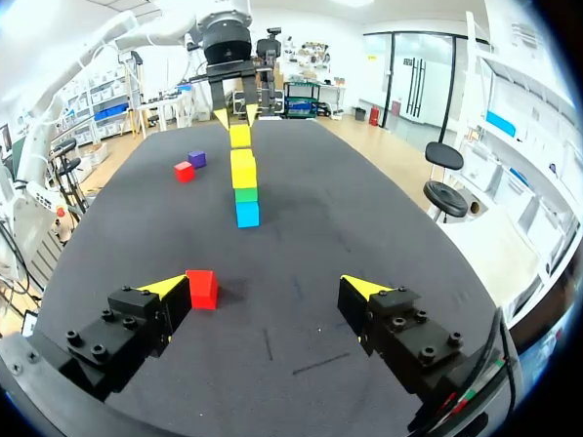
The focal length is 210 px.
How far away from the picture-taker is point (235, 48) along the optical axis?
19.9 centimetres

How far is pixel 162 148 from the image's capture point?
1.646 feet

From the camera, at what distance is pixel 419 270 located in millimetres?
246

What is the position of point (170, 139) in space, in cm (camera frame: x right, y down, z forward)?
(-39.6, -25.8, 56.0)

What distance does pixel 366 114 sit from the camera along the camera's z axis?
446.3 cm

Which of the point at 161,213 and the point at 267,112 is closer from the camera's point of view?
the point at 161,213

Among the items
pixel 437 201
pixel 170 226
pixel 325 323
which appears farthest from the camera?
pixel 437 201

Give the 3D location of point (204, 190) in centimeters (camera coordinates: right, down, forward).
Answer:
(-15.7, -5.0, 34.9)

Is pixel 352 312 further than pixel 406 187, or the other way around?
pixel 406 187

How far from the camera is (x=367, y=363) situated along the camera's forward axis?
15.5cm

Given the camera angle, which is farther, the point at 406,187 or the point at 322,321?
the point at 406,187

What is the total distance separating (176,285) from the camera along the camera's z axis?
0.084m

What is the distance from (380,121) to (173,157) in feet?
16.434

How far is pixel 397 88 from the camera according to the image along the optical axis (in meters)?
3.420

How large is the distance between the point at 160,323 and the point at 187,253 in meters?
0.195

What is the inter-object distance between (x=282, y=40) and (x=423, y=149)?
367.3 cm

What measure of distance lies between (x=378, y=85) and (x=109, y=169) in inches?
220.03

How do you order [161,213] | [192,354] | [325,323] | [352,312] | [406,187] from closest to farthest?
[352,312], [192,354], [325,323], [161,213], [406,187]

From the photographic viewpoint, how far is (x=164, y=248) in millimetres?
239

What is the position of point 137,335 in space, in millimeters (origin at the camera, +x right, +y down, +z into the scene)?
(-49, 40, 45)

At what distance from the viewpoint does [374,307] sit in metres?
0.070

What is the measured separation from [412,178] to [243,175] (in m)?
2.606

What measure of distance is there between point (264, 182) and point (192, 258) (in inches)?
8.00
